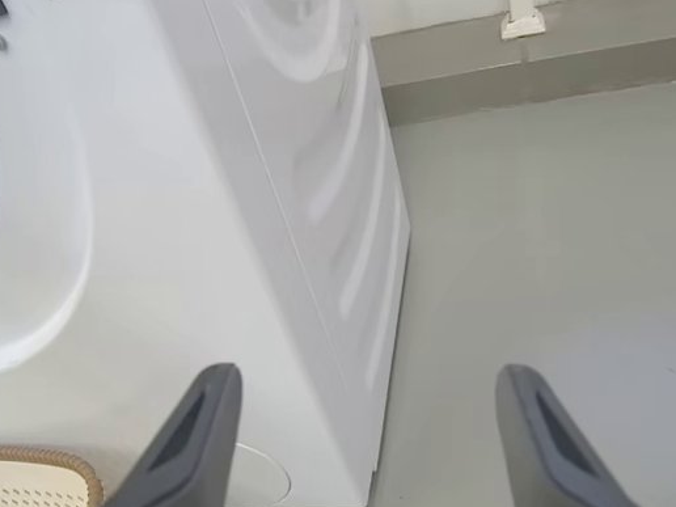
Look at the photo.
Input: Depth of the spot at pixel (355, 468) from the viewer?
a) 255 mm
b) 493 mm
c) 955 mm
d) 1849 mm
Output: b
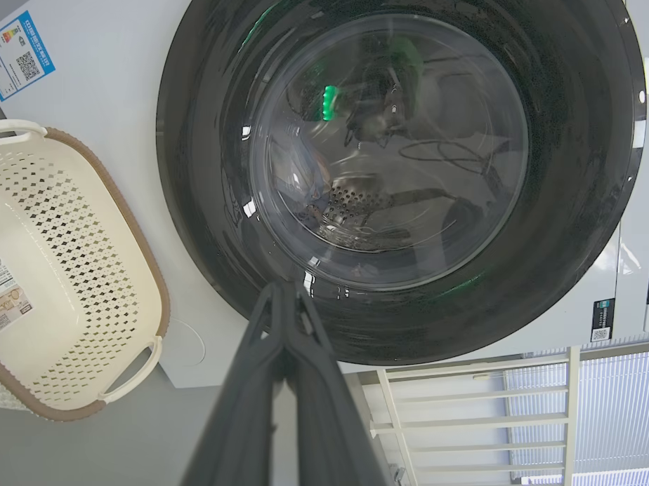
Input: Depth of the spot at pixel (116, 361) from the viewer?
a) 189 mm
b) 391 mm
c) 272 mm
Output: b
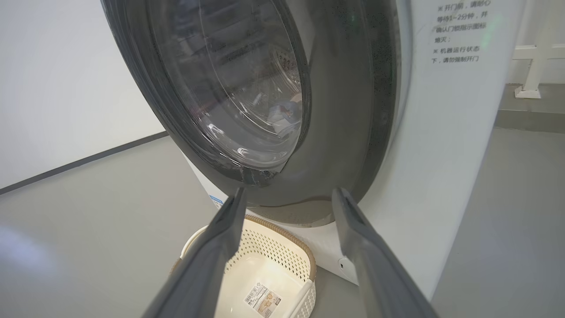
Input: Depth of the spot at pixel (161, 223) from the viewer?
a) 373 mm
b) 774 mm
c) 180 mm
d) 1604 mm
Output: b
